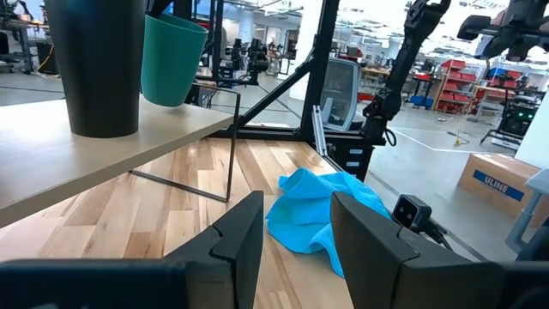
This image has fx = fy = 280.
The camera depth at the spot at pixel column 87, row 92 is 24 cm.
The camera depth at the cardboard box located at column 497, row 182 is 246 cm.
The camera depth at the spot at pixel column 503, row 217 is 229 cm.
The camera depth at the spot at pixel column 282, row 258 is 35 cm.
The camera depth at the spot at pixel column 375, row 171 is 285 cm.
The camera depth at the spot at pixel column 443, row 216 is 217 cm.
